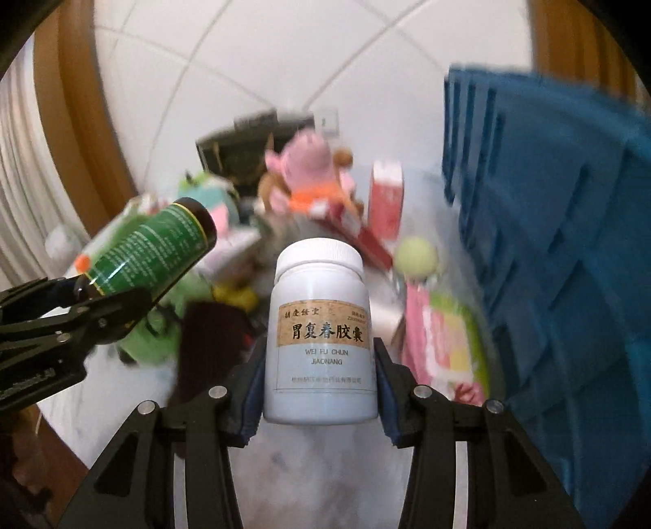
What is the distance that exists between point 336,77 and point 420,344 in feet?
2.005

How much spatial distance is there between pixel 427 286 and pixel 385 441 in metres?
0.202

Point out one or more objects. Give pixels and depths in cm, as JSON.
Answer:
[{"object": "white pill bottle", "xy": [320, 330], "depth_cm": 9.2}]

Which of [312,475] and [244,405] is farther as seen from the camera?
[312,475]

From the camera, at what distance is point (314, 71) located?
46.2 centimetres

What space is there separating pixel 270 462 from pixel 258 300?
0.646 feet

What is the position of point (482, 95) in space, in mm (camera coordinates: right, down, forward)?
(161, -181, 166)

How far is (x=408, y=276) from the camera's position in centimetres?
31.7

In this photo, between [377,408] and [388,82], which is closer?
[377,408]

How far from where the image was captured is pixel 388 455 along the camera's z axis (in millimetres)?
201

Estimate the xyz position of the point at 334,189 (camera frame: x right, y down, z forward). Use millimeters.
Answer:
(15, -118, 336)

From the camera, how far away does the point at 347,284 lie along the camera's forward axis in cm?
10.7

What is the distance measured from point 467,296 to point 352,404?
32.8 centimetres

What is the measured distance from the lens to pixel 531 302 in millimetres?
131

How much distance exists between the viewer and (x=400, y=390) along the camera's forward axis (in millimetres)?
81

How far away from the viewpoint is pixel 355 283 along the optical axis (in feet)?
0.359

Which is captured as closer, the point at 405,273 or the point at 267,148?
the point at 405,273

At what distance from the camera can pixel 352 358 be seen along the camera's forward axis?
0.089m
